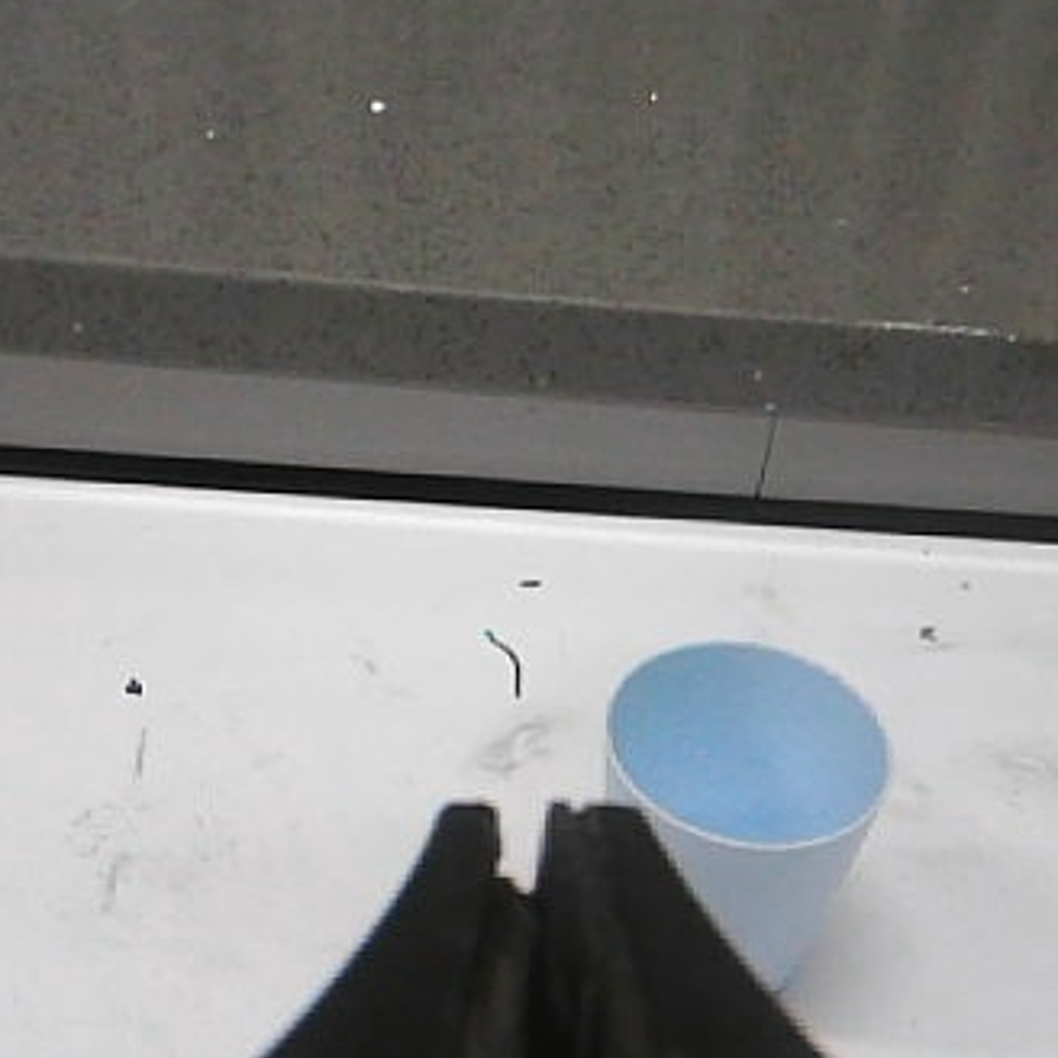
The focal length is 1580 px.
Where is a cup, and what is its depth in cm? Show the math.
Position in the image: (743, 749)
Edge pixels: (661, 656), (843, 878)
Apparent size = √((843 − 661)² + (878 − 656)²) = 287 px
Real size ≈ 7.9 cm
Distance = focal length × real size ÷ apparent size = 1580 × 7.9 ÷ 287 = 43.5 cm
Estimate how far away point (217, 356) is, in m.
0.58
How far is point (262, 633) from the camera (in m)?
0.55
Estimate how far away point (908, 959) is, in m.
0.47
